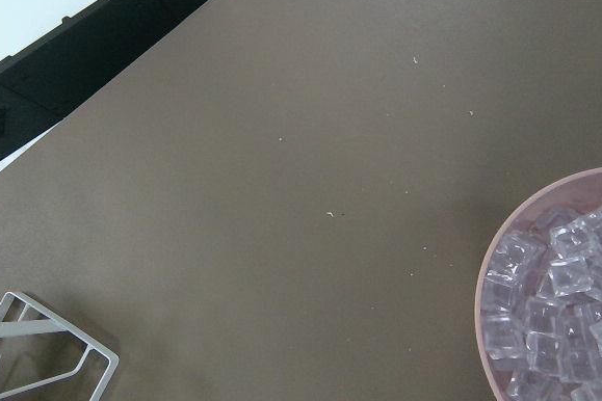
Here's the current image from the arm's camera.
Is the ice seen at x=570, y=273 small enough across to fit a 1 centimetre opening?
no

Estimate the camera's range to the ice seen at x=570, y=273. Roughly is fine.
roughly 33 centimetres

